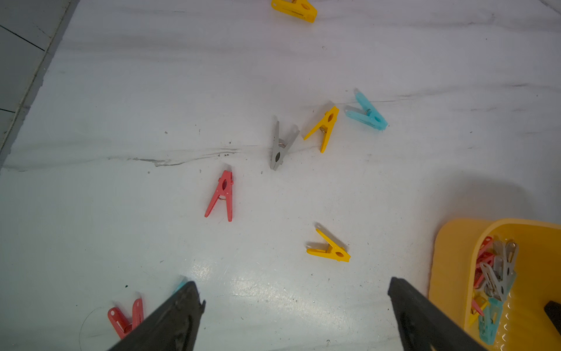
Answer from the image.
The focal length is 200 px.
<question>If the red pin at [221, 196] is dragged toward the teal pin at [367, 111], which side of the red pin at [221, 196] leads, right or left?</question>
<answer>right</answer>
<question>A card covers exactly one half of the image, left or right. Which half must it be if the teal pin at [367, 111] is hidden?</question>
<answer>right</answer>
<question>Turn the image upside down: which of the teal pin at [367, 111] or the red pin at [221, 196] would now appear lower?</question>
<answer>the teal pin</answer>
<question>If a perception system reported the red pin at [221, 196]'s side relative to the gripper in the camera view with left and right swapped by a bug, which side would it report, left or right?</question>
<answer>right</answer>
